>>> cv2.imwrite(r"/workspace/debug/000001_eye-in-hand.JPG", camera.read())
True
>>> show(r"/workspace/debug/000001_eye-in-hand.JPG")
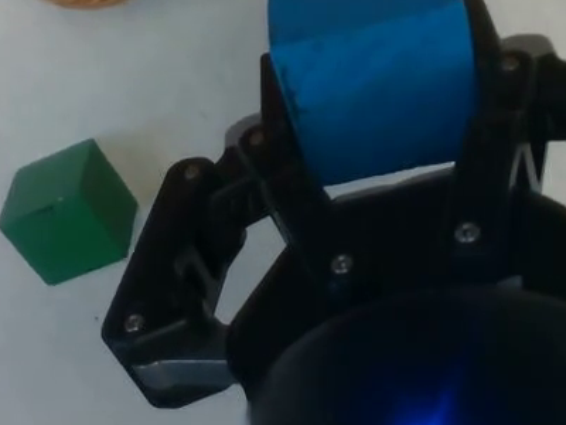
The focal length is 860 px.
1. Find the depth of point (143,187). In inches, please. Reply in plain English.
Looks like 19.1in.
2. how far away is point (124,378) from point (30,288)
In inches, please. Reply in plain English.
Close to 3.9in.
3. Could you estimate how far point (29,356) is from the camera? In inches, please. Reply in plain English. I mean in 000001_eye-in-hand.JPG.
22.3in or so.
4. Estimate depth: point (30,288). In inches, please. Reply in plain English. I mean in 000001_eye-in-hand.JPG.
It's roughly 20.9in from the lens.
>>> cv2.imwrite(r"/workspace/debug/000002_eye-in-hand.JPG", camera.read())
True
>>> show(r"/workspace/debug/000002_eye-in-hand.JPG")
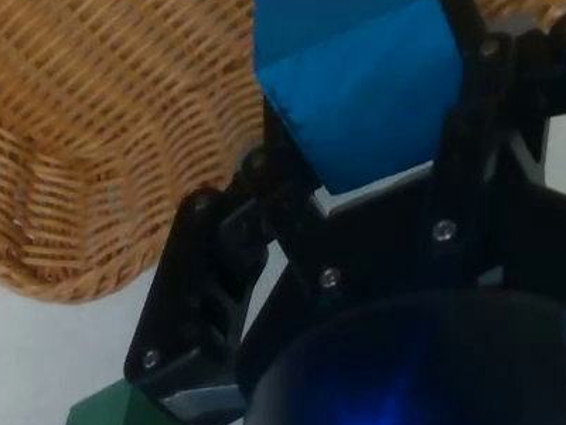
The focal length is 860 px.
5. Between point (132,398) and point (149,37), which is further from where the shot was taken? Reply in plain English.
I think point (132,398).
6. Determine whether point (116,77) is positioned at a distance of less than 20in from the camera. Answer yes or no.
yes
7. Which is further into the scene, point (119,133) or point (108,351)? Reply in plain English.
Point (108,351) is deeper.
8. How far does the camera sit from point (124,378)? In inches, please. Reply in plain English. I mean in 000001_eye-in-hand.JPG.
Roughly 23.0in from the viewpoint.
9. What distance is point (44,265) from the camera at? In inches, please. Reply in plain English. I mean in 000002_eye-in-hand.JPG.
That's 14.0in.
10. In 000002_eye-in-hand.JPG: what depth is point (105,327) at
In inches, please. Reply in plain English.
I'd say 17.7in.
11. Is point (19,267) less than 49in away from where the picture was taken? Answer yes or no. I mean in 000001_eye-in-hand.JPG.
yes
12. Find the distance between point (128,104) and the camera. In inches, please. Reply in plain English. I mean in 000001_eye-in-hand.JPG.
It's 17.7in away.
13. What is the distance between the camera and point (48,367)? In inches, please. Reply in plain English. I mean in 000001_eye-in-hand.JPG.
Maybe 22.6in.
